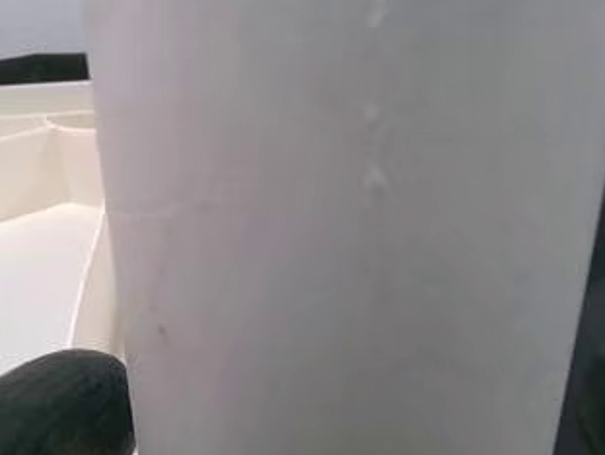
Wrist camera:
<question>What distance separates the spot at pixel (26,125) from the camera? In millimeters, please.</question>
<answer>It's roughly 307 millimeters from the lens.</answer>
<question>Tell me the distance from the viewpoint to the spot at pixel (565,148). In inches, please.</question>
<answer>I'd say 2.3 inches.</answer>
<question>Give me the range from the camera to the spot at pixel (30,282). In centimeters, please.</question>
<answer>It's roughly 25.3 centimeters from the lens.</answer>
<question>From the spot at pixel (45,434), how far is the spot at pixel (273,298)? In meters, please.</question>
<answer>About 0.033 meters, straight-line.</answer>
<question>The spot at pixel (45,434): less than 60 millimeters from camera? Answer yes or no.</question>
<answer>No</answer>
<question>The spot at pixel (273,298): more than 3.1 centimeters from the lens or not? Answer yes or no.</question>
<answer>Yes</answer>
